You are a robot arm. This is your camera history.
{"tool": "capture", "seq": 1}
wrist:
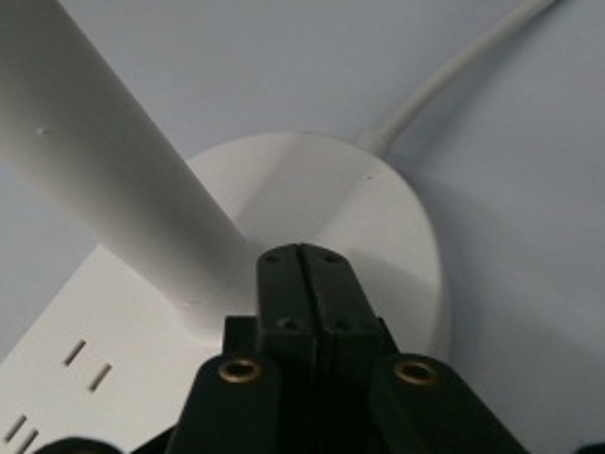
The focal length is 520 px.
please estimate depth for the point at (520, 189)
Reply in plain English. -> Its depth is about 15.1 cm.
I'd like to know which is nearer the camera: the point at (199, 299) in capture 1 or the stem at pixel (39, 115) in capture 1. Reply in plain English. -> The stem at pixel (39, 115) in capture 1, by the look of it.
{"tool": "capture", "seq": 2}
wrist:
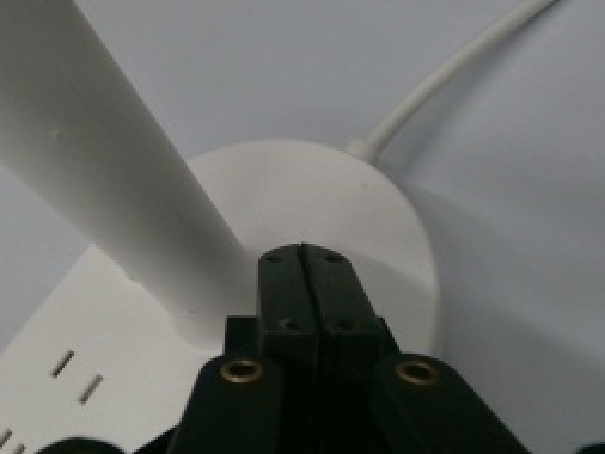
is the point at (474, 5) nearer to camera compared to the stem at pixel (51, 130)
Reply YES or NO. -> NO
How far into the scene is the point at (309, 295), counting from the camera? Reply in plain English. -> It's roughly 8.5 cm from the lens.
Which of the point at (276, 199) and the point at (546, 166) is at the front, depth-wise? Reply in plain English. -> That's the point at (276, 199).
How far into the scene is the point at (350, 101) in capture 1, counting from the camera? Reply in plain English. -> 18.6 cm from the camera.
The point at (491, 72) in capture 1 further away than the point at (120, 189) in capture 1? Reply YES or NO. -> YES
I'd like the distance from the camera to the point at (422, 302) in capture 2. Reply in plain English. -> Close to 11.4 cm.
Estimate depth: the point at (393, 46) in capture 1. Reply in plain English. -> Roughly 19.3 cm.
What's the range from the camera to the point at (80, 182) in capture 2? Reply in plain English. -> Estimated at 7.3 cm.
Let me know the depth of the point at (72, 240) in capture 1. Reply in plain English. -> The point at (72, 240) in capture 1 sits about 19.7 cm away.
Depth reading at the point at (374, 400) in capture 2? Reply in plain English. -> 6.8 cm.
